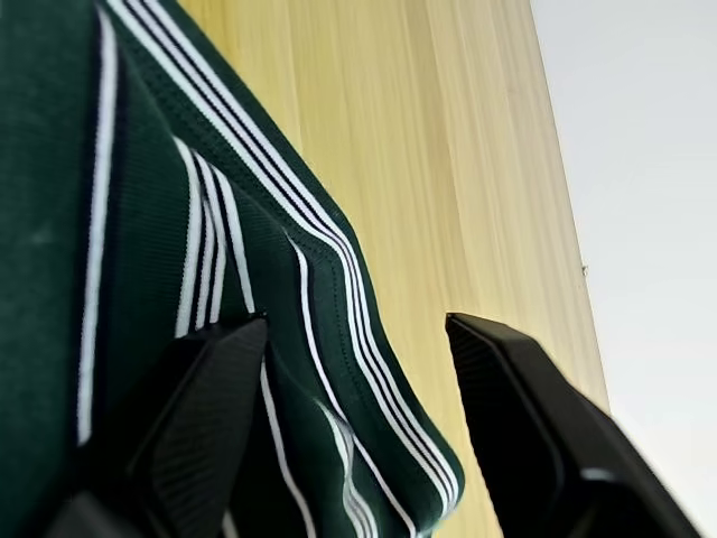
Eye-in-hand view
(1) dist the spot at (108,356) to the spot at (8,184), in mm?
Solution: 35mm
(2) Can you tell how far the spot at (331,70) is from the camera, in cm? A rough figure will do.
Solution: 17cm
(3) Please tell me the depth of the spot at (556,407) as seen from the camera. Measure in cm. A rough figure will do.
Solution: 6cm
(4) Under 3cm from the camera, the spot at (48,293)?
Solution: no
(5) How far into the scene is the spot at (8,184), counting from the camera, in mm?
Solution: 58mm
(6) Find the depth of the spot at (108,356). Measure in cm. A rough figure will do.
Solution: 7cm
